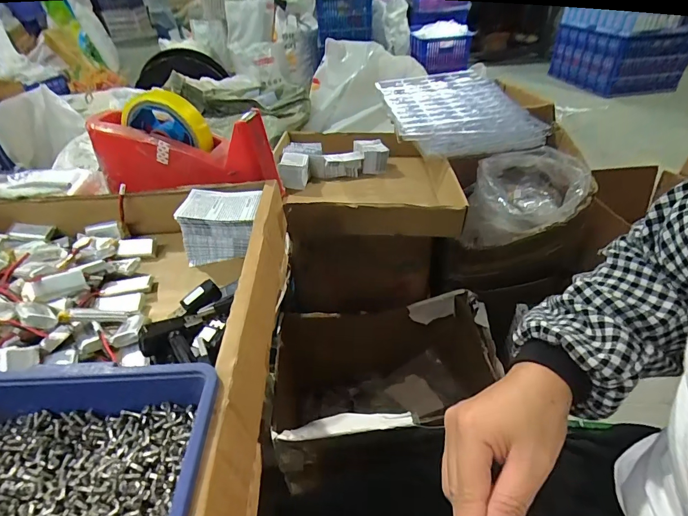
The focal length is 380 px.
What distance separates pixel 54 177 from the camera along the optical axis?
0.445m

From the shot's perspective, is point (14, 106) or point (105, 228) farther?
point (14, 106)

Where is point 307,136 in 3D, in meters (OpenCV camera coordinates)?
(-0.088, -0.297, 0.926)

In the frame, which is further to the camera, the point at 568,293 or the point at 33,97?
the point at 33,97

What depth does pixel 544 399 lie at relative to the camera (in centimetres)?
25.0

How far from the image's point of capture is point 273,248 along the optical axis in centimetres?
33.3

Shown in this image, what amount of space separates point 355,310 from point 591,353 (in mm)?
660

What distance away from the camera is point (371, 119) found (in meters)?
1.222

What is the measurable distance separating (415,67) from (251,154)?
5.069 feet

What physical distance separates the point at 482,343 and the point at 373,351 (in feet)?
0.806

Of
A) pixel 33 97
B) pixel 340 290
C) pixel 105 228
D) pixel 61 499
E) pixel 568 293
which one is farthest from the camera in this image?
pixel 33 97

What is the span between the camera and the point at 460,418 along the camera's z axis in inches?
9.74

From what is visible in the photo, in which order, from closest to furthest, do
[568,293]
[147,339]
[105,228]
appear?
[147,339] → [568,293] → [105,228]

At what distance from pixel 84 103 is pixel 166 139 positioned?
2.218m

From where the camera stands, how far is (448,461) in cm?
25.4

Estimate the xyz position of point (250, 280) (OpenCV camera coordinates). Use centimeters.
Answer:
(-6.6, 1.6, 26.6)

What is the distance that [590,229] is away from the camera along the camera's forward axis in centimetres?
80.5

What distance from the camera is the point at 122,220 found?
39.4 centimetres

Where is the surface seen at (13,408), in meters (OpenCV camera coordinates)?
(-0.178, 0.081, 0.204)

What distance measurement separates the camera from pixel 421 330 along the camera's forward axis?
2.774ft

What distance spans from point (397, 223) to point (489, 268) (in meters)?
0.320

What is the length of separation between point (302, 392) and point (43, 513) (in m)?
0.806

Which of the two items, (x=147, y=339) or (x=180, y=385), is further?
(x=147, y=339)
